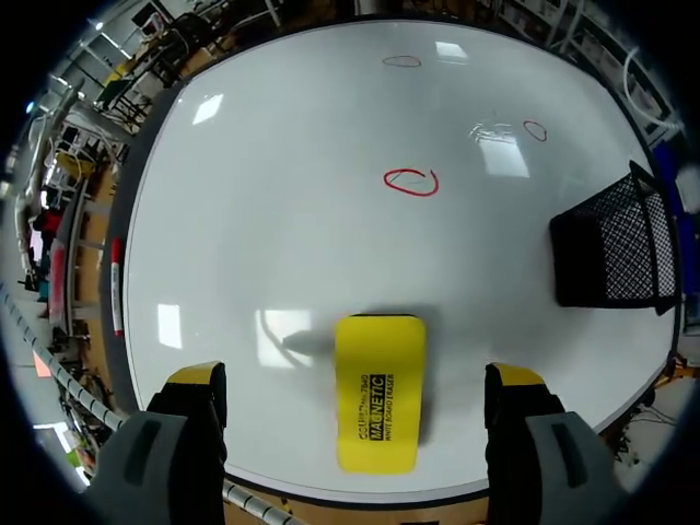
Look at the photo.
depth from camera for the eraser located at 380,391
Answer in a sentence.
The eraser located at 380,391 appears at a camera distance of 11.3 centimetres.

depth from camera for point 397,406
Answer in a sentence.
Point 397,406 appears at a camera distance of 11.0 centimetres.

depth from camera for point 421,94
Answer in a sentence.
Point 421,94 appears at a camera distance of 16.3 centimetres.

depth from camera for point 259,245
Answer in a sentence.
Point 259,245 appears at a camera distance of 16.3 centimetres.

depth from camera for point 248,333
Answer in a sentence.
Point 248,333 appears at a camera distance of 15.6 centimetres.

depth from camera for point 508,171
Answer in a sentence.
Point 508,171 appears at a camera distance of 14.4 centimetres.

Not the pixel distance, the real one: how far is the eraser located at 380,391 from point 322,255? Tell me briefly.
Straight-line distance, the eraser located at 380,391 to point 322,255: 9.4 centimetres.

